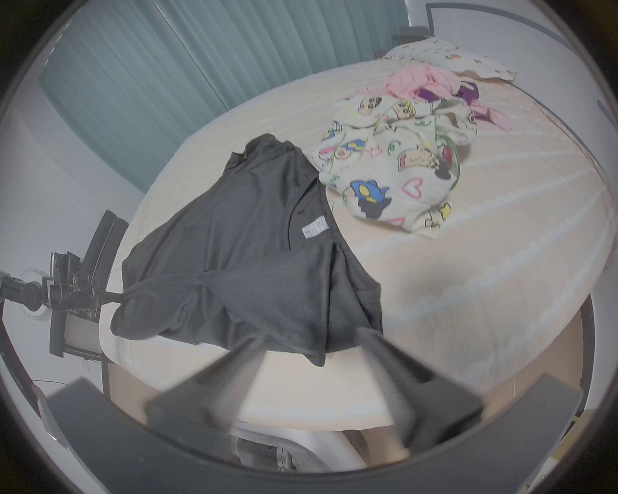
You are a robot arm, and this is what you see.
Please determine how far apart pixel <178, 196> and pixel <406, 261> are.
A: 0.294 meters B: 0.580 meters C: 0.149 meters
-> B
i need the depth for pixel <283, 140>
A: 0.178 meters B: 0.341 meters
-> B
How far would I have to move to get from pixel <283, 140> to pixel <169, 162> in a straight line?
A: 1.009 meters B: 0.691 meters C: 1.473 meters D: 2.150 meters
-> A
